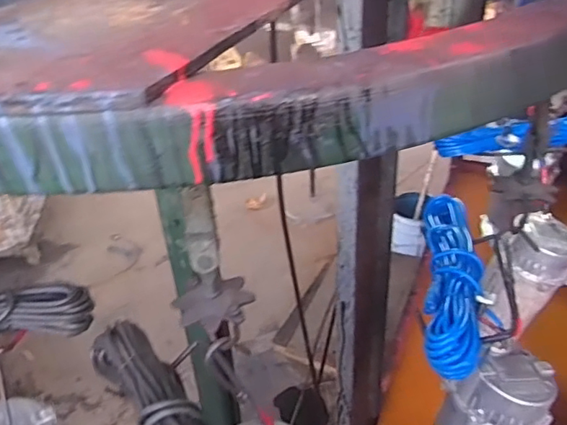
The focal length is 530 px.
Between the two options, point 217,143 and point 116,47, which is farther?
point 116,47

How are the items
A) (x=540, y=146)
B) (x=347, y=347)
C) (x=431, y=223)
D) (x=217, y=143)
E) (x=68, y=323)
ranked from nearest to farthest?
(x=217, y=143) < (x=540, y=146) < (x=68, y=323) < (x=431, y=223) < (x=347, y=347)

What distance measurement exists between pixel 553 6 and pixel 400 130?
0.800 feet

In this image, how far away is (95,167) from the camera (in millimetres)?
371

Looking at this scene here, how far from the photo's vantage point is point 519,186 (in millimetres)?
626

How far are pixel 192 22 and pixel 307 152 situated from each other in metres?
0.170

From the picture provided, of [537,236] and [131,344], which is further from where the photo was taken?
[537,236]

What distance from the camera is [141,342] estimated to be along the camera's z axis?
621mm

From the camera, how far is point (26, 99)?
342 millimetres

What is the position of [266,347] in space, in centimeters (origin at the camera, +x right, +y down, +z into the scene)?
(-7.9, 62.8, 244.1)

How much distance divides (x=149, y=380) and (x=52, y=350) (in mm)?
2160

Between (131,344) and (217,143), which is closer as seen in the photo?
(217,143)

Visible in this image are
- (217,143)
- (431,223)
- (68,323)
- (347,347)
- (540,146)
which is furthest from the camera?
(347,347)

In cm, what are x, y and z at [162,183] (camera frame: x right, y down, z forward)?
(-8.7, -2.1, 37.8)

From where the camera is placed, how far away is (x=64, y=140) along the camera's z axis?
360 mm

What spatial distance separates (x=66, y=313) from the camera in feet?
2.320

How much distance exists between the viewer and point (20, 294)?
69.4 centimetres

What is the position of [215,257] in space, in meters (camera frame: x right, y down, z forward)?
(-0.060, 0.039, 0.459)

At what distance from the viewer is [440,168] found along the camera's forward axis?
8.684 feet

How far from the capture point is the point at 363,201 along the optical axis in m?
1.190

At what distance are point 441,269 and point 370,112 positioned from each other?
37.8 centimetres

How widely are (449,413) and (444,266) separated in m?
0.301

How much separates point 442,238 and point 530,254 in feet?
1.161
